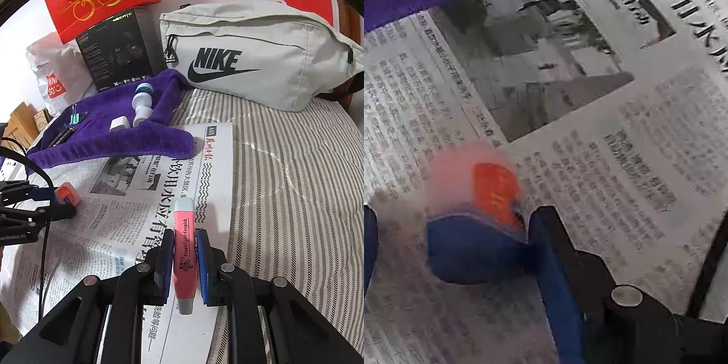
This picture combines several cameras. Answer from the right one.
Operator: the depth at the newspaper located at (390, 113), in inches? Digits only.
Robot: 5.2
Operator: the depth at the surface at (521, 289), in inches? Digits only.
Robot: 4.9
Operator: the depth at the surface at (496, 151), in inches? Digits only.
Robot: 5.3
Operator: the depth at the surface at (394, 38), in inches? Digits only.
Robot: 5.6
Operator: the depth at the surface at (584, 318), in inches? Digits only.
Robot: 3.1
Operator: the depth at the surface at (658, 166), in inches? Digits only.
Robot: 5.9
